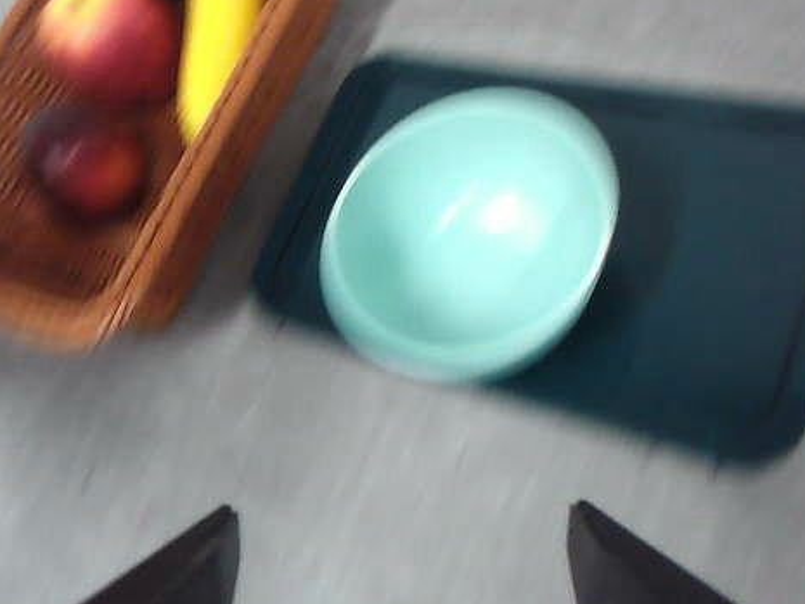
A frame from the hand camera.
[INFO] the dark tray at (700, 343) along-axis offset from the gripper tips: 19.8 centimeters
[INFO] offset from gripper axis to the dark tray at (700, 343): Right: 12.4 centimeters; down: 4.6 centimeters
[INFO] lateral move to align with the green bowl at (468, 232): Right: 3.3 centimeters
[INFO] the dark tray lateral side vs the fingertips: Right
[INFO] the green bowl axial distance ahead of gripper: 26.5 centimeters
